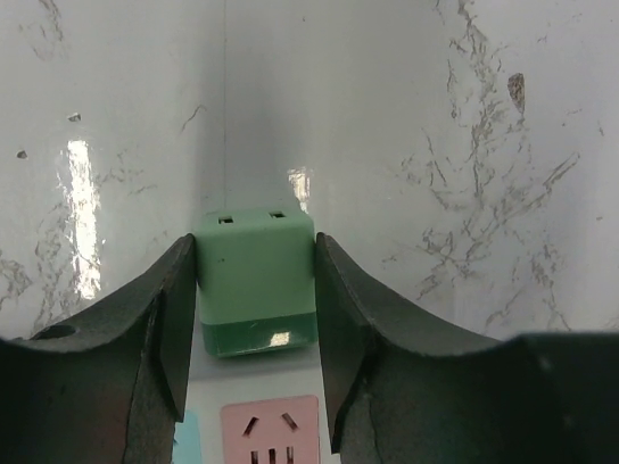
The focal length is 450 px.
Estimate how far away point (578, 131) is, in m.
0.177
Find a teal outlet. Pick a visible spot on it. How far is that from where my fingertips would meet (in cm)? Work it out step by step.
Where the fingertips would meet: pixel (256, 248), depth ≈ 14.9 cm
Teal outlet: pixel (253, 253), depth ≈ 14.8 cm
Forward = object depth - fingertip depth = 14.8 - 14.9 = -0.1 cm
Right of the fingertips ≈ -0.1 cm
Down from the fingertips ≈ 0.1 cm
Total distance = sqrt(forward^2 + right^2 + down^2) = sqrt((-0.1)^2 + (-0.1)^2 + 0.1^2) = 0.2 cm
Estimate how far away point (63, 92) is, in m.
0.152
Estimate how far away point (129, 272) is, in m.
0.168
